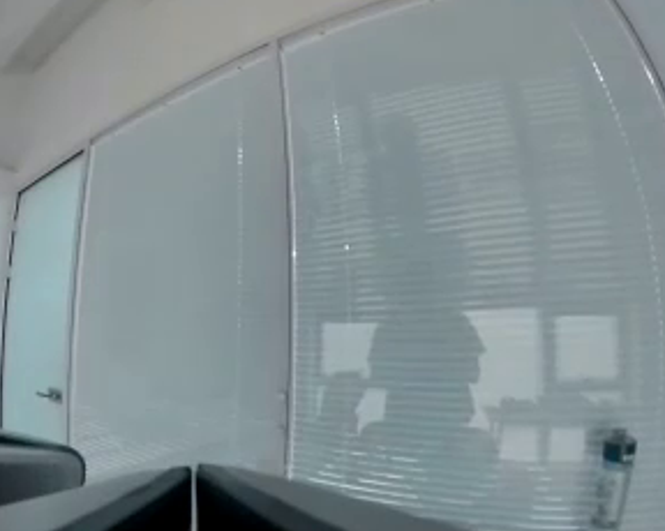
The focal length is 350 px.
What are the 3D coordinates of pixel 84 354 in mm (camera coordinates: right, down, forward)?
(-1078, 392, 1244)

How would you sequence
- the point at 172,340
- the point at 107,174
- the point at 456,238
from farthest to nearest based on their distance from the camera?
the point at 107,174
the point at 172,340
the point at 456,238

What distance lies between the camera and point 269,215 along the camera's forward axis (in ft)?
3.491

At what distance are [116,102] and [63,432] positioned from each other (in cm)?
173.7

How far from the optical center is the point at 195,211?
117.3 centimetres

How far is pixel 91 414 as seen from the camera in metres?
1.158

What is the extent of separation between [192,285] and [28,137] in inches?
85.48

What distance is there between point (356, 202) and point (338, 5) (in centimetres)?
77.3

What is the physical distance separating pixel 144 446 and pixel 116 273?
723 millimetres

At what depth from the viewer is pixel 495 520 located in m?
0.697

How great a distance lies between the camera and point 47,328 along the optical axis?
139.6cm

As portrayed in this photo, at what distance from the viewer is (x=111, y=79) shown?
5.154 ft

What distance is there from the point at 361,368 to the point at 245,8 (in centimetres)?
148.0

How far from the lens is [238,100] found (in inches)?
48.01

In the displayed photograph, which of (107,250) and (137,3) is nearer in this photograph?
(107,250)

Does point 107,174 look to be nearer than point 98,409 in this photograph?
No

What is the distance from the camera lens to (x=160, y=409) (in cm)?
104.3

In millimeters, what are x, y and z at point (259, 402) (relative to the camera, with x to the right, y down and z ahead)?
(-192, 392, 936)

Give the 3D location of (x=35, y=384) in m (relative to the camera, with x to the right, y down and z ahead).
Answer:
(-1.565, 0.645, 1.358)

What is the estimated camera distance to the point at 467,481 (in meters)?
0.740

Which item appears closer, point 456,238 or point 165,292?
point 456,238

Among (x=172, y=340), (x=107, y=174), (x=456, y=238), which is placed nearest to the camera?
(x=456, y=238)

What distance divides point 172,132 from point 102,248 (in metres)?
0.604
